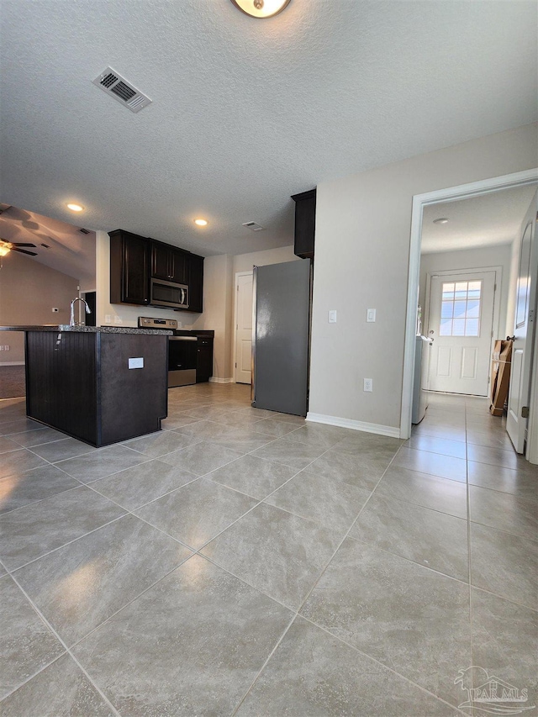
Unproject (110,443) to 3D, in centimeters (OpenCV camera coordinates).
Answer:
(-118, 63, 216)

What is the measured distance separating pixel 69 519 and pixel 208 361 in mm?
4351

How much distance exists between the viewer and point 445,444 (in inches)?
92.4

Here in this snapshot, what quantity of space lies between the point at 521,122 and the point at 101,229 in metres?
4.79

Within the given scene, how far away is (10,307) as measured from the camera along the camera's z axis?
25.1ft

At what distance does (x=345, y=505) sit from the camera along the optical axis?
1.41m

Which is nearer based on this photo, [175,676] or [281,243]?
[175,676]

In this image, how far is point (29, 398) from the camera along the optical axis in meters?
2.78

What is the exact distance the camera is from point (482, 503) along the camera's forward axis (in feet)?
4.82

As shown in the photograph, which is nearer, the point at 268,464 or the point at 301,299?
the point at 268,464

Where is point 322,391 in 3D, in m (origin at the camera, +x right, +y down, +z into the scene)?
(0.53, 0.33, 2.87)

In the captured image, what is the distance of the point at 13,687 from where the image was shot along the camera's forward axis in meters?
0.64

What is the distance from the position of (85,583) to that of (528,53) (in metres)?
3.09

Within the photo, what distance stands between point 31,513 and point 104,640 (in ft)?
2.74

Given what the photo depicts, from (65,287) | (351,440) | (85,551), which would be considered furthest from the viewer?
(65,287)

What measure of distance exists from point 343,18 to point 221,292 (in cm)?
427

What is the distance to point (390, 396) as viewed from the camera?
2.51m

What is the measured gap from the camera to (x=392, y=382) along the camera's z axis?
2502 mm

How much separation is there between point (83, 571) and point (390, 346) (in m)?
2.42

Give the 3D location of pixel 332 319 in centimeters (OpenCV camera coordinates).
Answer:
(61, -37, 278)

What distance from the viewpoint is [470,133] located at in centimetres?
207

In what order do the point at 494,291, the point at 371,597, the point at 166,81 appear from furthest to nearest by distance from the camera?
1. the point at 494,291
2. the point at 166,81
3. the point at 371,597

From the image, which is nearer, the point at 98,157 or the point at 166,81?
the point at 166,81
